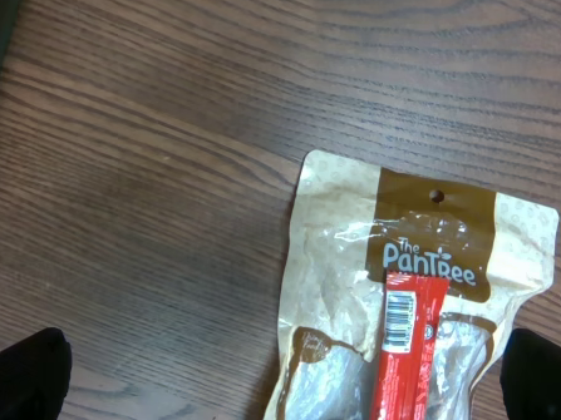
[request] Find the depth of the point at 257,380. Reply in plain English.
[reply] Estimated at 9.9 in.
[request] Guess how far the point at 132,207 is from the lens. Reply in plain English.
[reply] It's 9.2 in away.
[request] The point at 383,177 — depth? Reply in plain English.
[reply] It's 9.1 in away.
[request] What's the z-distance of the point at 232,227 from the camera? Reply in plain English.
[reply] 9.3 in, roughly.
